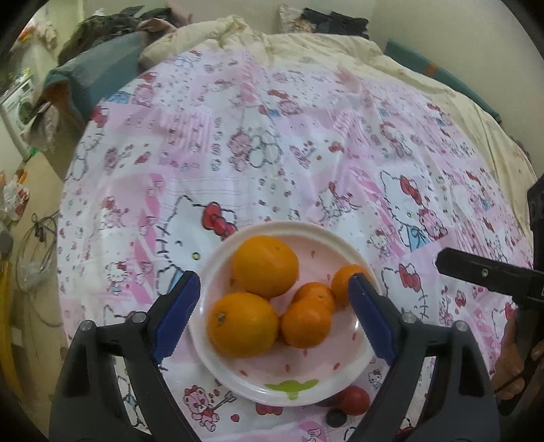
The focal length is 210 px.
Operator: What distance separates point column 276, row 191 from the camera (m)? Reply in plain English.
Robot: 0.270 m.
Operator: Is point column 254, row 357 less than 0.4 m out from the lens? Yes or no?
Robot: yes
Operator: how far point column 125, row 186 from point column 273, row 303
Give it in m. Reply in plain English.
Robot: Just about 0.243 m.
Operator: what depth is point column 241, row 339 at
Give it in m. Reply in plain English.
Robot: I'd estimate 0.146 m.
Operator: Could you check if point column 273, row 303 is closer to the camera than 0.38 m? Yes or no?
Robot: yes
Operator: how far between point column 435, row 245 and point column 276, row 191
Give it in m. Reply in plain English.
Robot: Straight line: 0.260 m.
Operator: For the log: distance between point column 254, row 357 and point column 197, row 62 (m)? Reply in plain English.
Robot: Straight line: 0.616 m.
